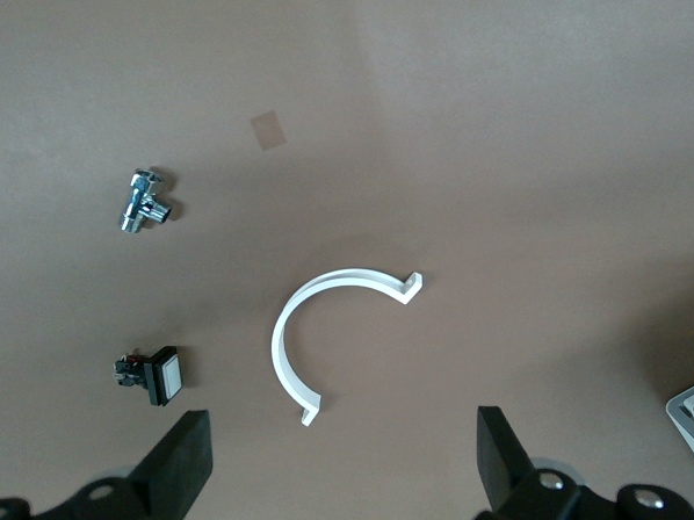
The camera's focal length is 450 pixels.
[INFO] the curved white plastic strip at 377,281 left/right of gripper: right
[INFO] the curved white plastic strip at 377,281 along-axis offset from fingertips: 0.26 metres
